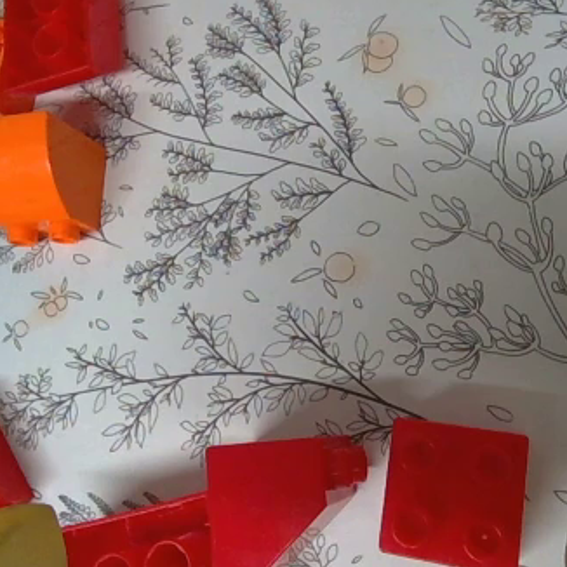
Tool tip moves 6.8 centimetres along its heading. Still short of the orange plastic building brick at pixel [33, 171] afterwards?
Yes
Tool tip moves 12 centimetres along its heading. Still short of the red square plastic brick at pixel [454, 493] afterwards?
No
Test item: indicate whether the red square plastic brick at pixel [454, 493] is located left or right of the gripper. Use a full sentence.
Horizontally, the red square plastic brick at pixel [454, 493] is offset from the gripper to the right.
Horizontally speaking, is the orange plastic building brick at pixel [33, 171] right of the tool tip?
No
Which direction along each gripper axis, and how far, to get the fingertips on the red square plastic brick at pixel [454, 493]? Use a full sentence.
Measured from the fingertips in the end effector's frame, the red square plastic brick at pixel [454, 493] lies 3.3 centimetres right, 3.9 centimetres down and 4.9 centimetres forward.
